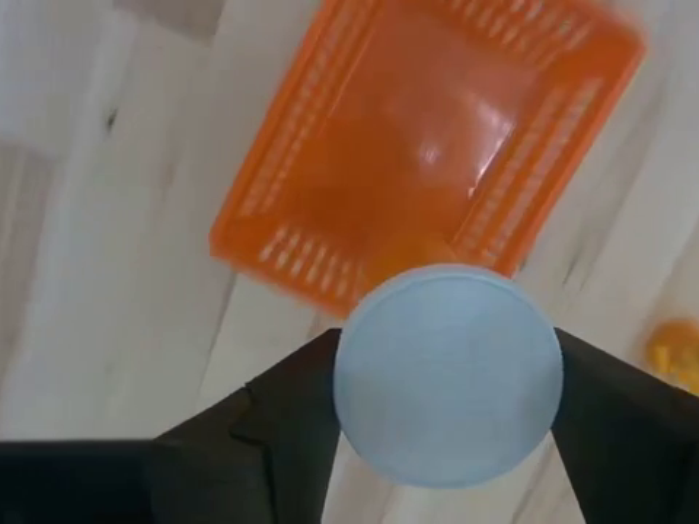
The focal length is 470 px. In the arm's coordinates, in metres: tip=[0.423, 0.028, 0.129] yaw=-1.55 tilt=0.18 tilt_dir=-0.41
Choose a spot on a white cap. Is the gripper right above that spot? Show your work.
White cap: pixel (449, 376)
Where the gripper would land: (442, 344)
Error right in the image: about -0.002 m
Error up in the image: about 0.001 m
Image right, in the arm's axes = (cos(yaw), sin(yaw)) = (cos(-1.55), sin(-1.55)) = (0.021, -1.000)
Image up, in the arm's axes = (-sin(yaw), cos(yaw)) = (1.000, 0.021)
Move = error right * image right + error up * image up = -0.002 * (0.021, -1.000) + 0.001 * (1.000, 0.021) = (0.001, 0.002) m
Target = tip + move = (0.423, 0.028) + (0.001, 0.002) = (0.424, 0.030) m
Length of the move = sqrt(0.001^2 + 0.002^2) = 0.002 m
Lined up (within 0.02 m)? 0.002 < 0.02, so yes
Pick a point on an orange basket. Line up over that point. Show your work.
Orange basket: pixel (446, 99)
Where the gripper would land: (442, 344)
Error right in the image: about 0.024 m
Error up in the image: about 0.074 m
Image right, in the arm's axes = (cos(yaw), sin(yaw)) = (cos(-1.55), sin(-1.55)) = (0.021, -1.000)
Image up, in the arm's axes = (-sin(yaw), cos(yaw)) = (1.000, 0.021)
Move = error right * image right + error up * image up = 0.024 * (0.021, -1.000) + 0.074 * (1.000, 0.021) = (0.075, -0.022) m
Target = tip + move = (0.423, 0.028) + (0.075, -0.022) = (0.498, 0.006) m
Length of the move = sqrt(0.075^2 + (-0.022)^2) = 0.078 m
Lined up before the move (within 0.02 m)? 0.078 >= 0.02, so no
